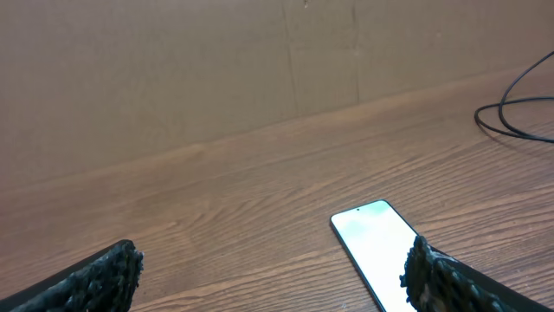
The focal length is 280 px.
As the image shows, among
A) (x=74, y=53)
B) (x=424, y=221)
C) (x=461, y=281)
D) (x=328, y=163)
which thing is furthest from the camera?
(x=74, y=53)

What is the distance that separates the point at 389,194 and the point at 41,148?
650mm

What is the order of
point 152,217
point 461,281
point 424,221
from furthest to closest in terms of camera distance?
point 152,217, point 424,221, point 461,281

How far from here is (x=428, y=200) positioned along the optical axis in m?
0.341

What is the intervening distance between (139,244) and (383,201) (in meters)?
0.316

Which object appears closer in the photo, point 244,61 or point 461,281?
point 461,281

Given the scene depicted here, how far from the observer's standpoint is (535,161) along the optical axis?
368 mm

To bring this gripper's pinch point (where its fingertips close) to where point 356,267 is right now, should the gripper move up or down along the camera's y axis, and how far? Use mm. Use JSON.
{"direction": "down", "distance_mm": 75}

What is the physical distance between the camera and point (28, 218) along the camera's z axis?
0.472 meters

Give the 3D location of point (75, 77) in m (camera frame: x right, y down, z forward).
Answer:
(-0.376, -0.147, 0.518)

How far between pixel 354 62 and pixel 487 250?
45.1 cm

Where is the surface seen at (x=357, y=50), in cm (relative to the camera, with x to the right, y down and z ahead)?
(16.9, -22.6, 59.9)

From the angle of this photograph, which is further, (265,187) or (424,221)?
(265,187)

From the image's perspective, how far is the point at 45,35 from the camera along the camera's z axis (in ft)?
1.583

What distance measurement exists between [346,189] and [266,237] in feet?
0.428

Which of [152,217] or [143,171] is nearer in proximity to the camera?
[152,217]

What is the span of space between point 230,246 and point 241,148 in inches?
9.84

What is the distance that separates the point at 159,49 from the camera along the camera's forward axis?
1.727 ft

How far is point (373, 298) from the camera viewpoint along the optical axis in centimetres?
25.0

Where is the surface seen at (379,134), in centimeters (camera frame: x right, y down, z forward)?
(18.2, -3.9, 50.5)

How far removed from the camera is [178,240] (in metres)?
0.361

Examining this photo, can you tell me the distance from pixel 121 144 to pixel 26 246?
242mm

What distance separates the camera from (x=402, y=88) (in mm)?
659

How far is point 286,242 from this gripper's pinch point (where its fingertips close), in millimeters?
239

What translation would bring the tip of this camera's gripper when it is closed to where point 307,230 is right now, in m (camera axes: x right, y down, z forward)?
(0.036, 0.055, 0.240)

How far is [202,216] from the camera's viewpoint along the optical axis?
1.291 feet

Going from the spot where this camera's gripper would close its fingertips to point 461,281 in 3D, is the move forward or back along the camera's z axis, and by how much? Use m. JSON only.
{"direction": "back", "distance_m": 0.024}
